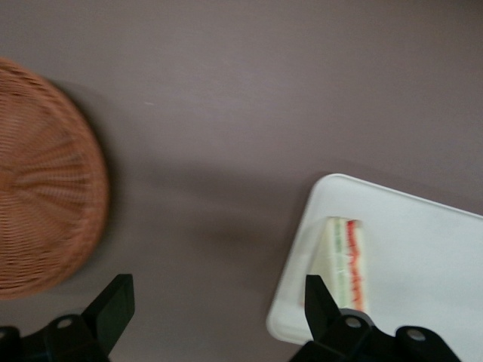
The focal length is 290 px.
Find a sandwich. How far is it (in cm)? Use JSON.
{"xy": [346, 261], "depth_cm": 37.5}
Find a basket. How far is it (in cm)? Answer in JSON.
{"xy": [46, 204], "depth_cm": 38.5}
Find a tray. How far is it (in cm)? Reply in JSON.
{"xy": [423, 249], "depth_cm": 43.2}
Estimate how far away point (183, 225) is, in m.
0.411
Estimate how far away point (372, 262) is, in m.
0.432
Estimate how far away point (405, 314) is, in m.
0.452
